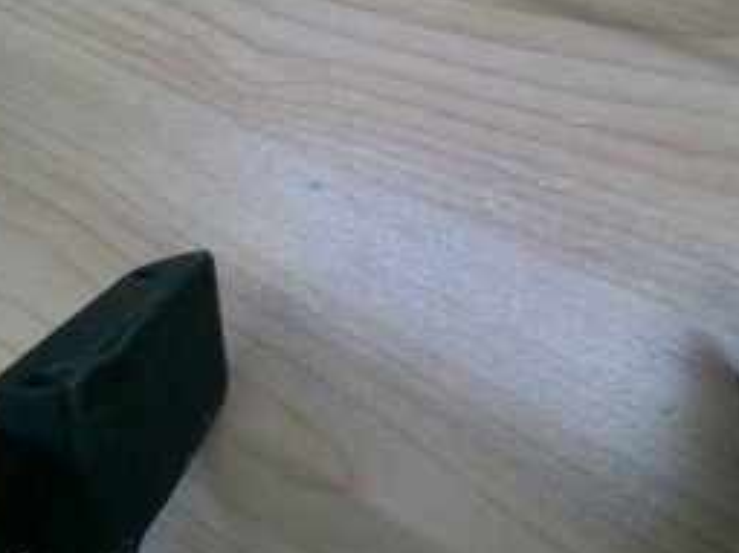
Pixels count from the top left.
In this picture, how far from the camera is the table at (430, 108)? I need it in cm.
12.4

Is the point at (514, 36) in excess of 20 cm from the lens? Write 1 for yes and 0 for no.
0

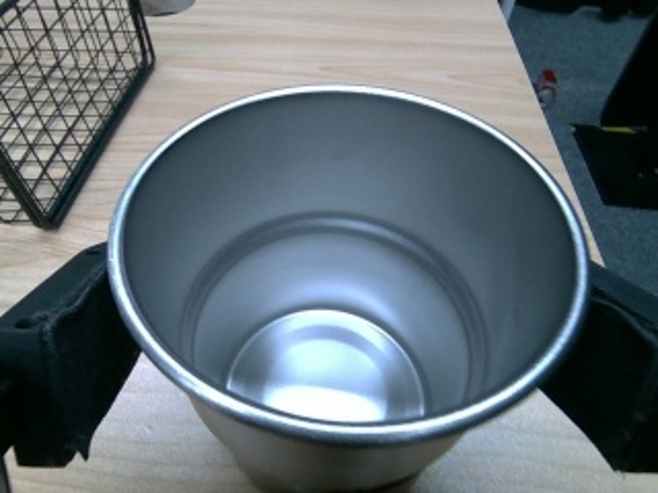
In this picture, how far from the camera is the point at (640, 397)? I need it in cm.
6.6

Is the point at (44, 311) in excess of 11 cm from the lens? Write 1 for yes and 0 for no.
0

